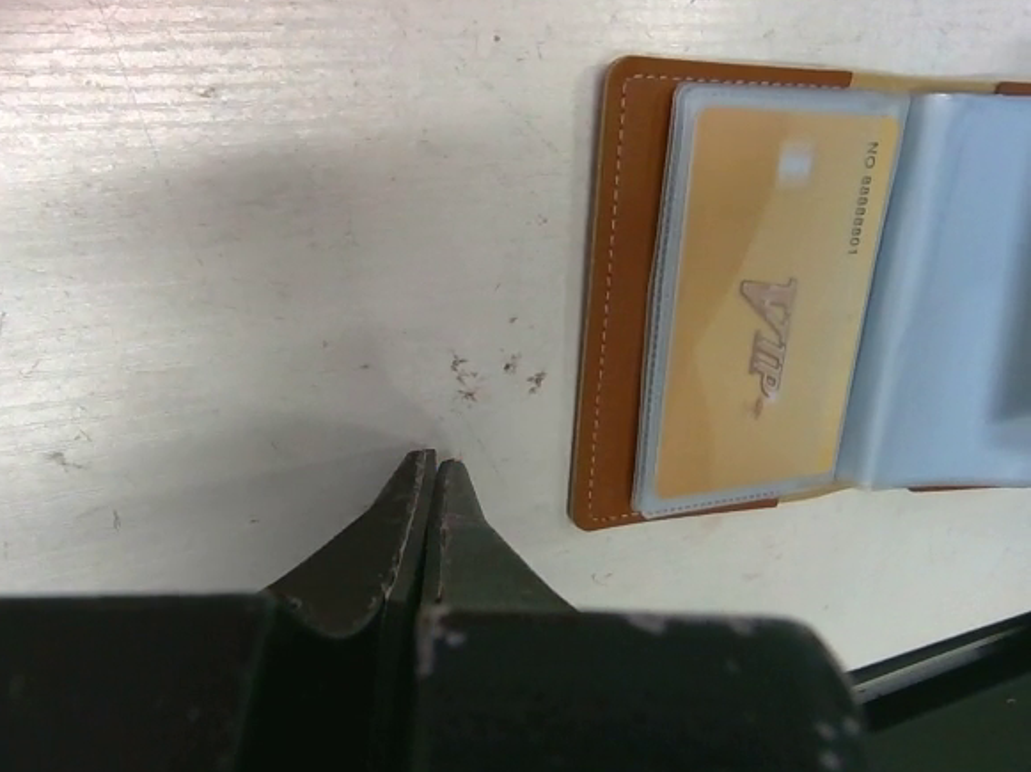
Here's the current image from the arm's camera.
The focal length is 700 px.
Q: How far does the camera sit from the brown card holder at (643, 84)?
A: 5 inches
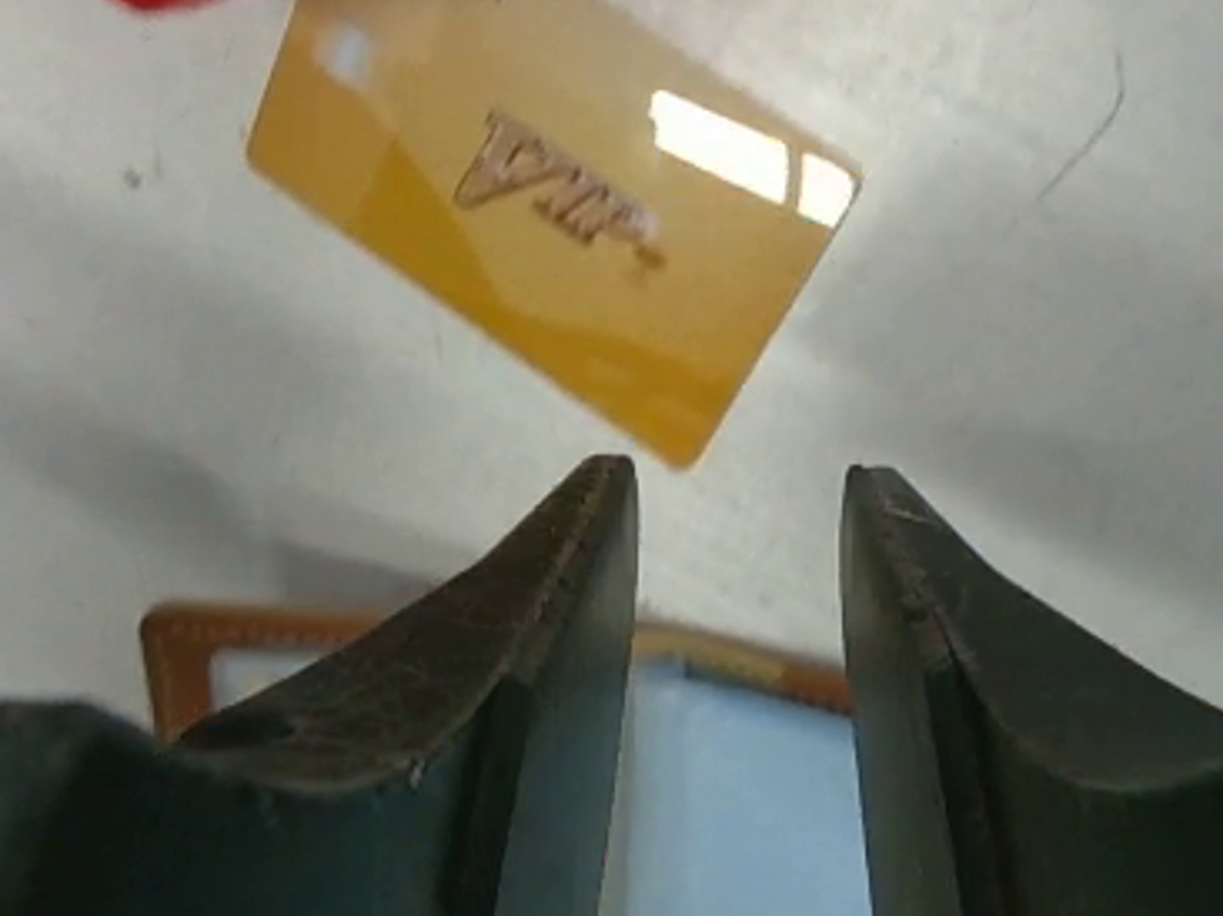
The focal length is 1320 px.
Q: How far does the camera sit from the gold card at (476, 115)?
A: 7 inches
